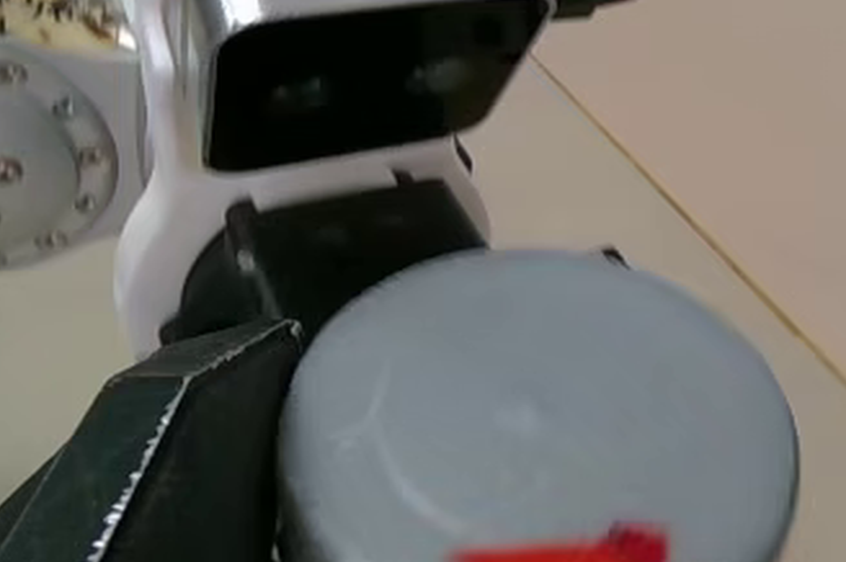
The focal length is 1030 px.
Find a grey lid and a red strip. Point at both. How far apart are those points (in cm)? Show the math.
Grey lid: pixel (501, 400), depth ≈ 8.9 cm
Red strip: pixel (633, 555), depth ≈ 7.8 cm
Gap in the image plane ≈ 1.5 cm
Depth gap = 8.9 − 7.8 = 1.1 cm
Distance = √(gap in the image plane² + depth gap²) = √(1.5² + 1.1²) = 1.9 cm
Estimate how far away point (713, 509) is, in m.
0.08
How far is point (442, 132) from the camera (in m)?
0.15
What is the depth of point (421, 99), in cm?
13.8
